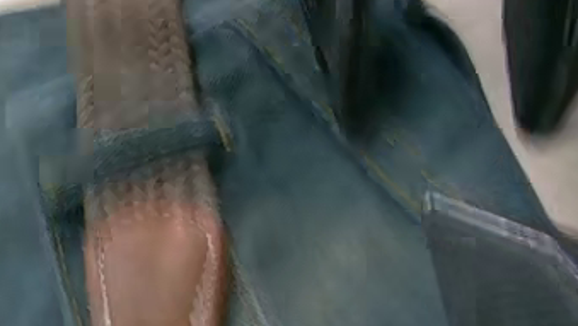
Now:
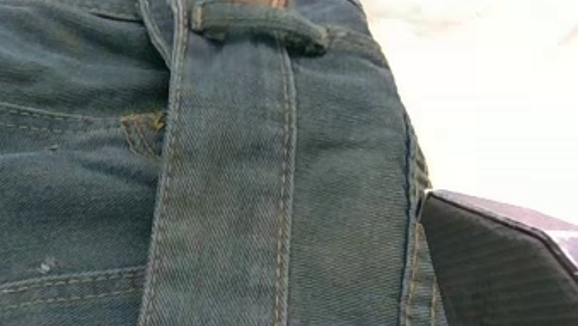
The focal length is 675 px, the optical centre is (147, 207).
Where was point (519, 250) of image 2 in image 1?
on the gripper
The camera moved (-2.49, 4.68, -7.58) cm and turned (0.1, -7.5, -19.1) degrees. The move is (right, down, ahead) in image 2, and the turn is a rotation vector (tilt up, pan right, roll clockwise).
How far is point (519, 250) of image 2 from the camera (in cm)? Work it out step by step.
Match in image 1: it moves with the camera, so can't triangulate
Depth by eye ≈ 7.8 cm
